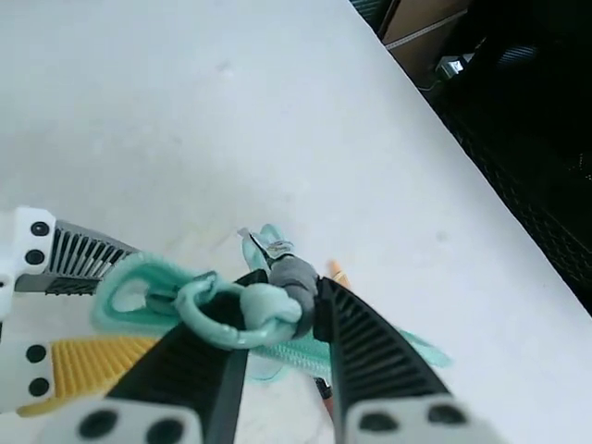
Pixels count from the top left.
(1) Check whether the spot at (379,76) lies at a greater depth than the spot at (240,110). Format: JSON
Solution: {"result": true}
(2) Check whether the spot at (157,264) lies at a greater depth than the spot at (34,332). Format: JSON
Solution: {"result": false}
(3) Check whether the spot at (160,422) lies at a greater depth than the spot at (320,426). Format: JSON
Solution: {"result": false}
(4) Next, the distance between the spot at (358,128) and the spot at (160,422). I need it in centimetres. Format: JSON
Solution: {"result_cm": 35.2}
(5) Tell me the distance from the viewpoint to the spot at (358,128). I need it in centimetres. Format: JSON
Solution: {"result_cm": 39.4}
